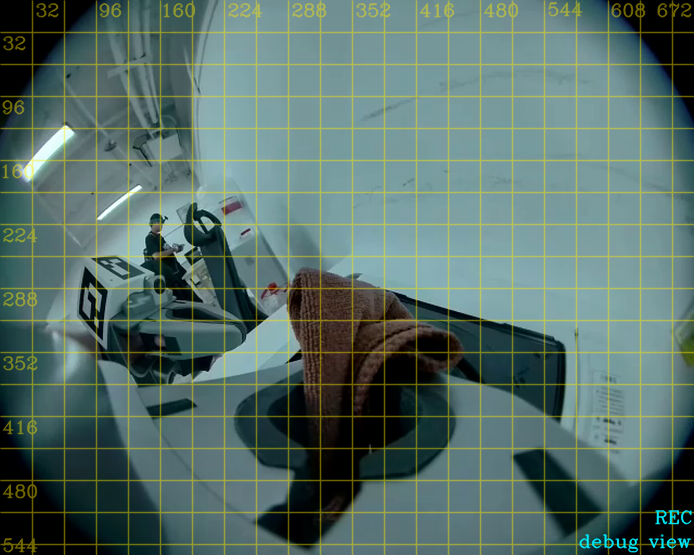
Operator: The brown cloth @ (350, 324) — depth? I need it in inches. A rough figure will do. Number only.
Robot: 3
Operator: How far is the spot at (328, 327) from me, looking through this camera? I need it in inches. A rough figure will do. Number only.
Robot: 3
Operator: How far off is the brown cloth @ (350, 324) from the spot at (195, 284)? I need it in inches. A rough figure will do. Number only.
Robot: 158
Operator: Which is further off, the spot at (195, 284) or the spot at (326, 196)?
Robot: spot at (195, 284)
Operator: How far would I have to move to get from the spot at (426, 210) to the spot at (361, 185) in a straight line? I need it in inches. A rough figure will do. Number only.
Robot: 6
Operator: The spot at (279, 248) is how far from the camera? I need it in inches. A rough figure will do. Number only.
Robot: 40
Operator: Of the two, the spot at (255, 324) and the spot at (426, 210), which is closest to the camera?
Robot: spot at (426, 210)
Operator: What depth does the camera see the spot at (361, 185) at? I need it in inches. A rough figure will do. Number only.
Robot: 13
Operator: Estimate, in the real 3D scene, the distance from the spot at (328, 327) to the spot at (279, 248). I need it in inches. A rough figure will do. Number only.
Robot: 42
